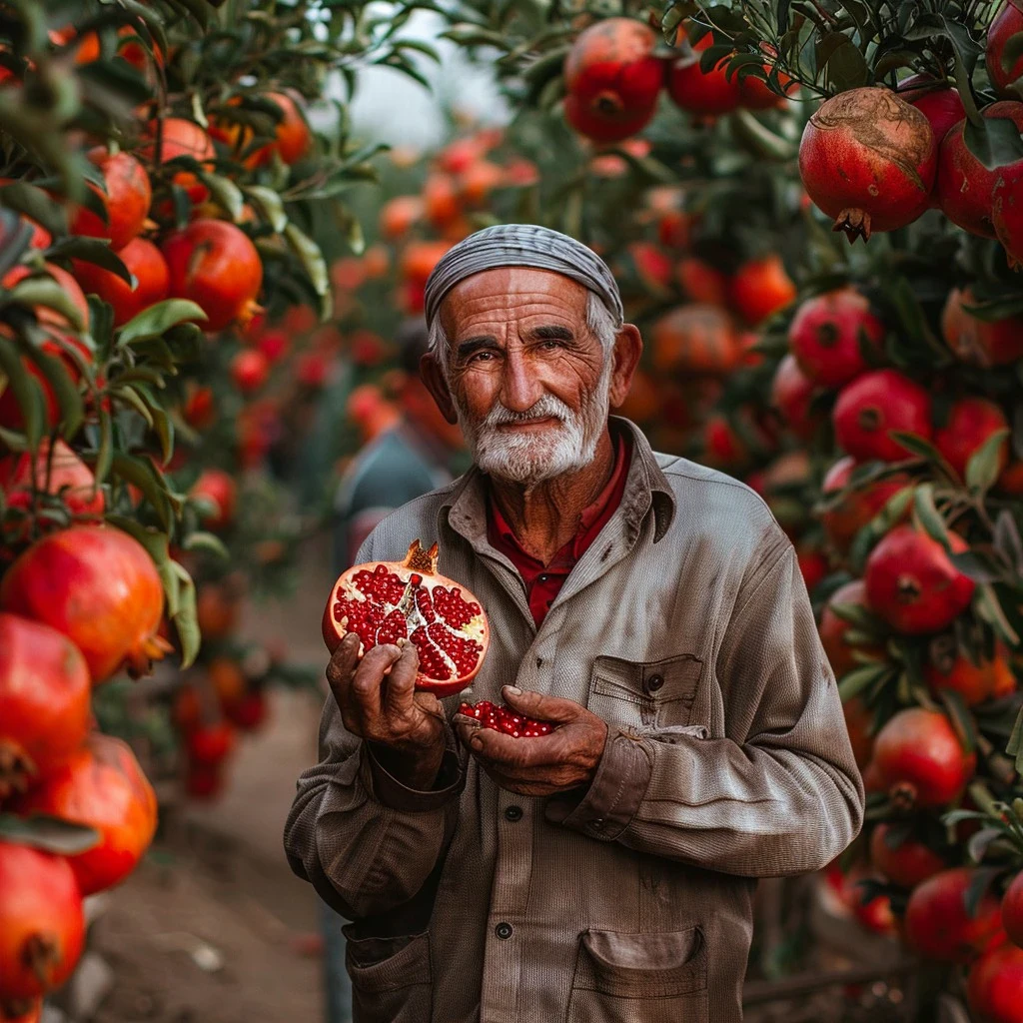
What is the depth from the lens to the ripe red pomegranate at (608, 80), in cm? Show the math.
Edges: (615, 17), (615, 143)
Real span across the view ~ 27.9 cm
Span in the image = 143 - 17 = 126 px
Focal length ~ 1310 px
Depth = focal length * real span / span in the image = 1310 * 27.9 / 126 = 290.1 cm
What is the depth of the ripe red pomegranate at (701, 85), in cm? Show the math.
Edges: (700, 41), (736, 109)
Real span across the view ~ 17.1 cm
Span in the image = sqrt((736 - 700)**2 + (109 - 41)**2) = 77 px
Depth = focal length * real span / span in the image = 1310 * 17.1 / 77 = 290.9 cm
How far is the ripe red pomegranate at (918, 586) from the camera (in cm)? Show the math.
Edges: (876, 544), (953, 621)
Real span across the view ~ 21.5 cm
Span in the image = sqrt((953 - 876)**2 + (621 - 544)**2) = 109 px
Depth = focal length * real span / span in the image = 1310 * 21.5 / 109 = 258.4 cm
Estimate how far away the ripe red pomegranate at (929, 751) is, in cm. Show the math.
Edges: (872, 758), (974, 758)
Real span across the view ~ 20.2 cm
Span in the image = 974 - 872 = 102 px
Depth = focal length * real span / span in the image = 1310 * 20.2 / 102 = 259.4 cm
